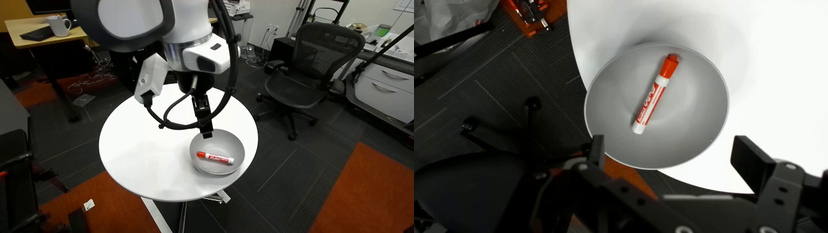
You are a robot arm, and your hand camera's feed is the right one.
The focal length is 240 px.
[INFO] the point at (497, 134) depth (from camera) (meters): 1.26
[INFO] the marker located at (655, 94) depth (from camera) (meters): 0.30
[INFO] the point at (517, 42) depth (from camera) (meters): 1.03
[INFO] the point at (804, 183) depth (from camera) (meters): 0.11
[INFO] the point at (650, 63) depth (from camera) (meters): 0.30
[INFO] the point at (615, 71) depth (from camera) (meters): 0.29
